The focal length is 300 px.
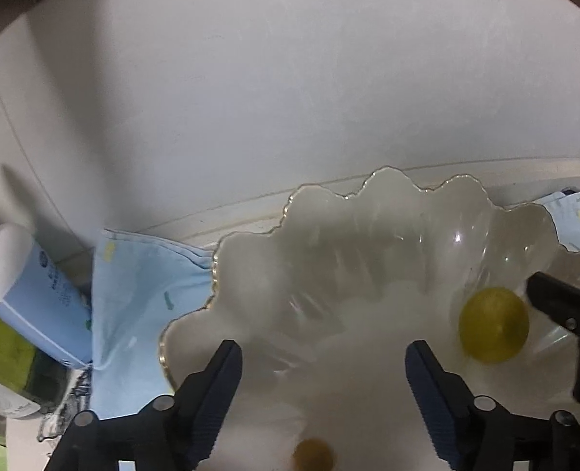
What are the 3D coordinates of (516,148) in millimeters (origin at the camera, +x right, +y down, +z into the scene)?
(219, -95, 223)

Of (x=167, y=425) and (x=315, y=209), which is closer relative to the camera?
(x=167, y=425)

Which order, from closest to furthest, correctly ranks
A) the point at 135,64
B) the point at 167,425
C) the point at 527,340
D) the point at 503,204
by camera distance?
the point at 167,425 < the point at 135,64 < the point at 527,340 < the point at 503,204

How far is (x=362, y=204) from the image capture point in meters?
0.203

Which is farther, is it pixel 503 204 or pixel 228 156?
pixel 503 204

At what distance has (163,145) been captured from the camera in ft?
0.555

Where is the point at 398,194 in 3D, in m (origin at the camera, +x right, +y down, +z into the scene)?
(0.077, -0.031, 0.203)

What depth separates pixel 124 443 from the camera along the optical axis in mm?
60

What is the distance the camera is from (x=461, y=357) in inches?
6.27

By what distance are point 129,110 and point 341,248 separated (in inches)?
6.48

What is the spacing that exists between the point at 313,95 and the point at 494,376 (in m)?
0.215

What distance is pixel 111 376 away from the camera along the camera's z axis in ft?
0.587

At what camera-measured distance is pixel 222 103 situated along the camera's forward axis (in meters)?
0.161

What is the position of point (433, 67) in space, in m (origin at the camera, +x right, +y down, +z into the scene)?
(0.092, -0.118, 0.162)

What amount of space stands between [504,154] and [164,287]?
12.84 inches

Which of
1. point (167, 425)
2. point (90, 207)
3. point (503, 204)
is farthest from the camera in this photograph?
point (503, 204)

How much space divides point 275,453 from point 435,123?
246 mm

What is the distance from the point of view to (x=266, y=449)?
0.425 ft

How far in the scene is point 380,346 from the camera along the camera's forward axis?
0.176 m

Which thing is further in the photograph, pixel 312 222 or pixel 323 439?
pixel 312 222

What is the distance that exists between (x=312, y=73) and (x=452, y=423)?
18.0 centimetres

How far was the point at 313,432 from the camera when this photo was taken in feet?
0.465

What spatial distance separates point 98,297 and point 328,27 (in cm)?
23.4
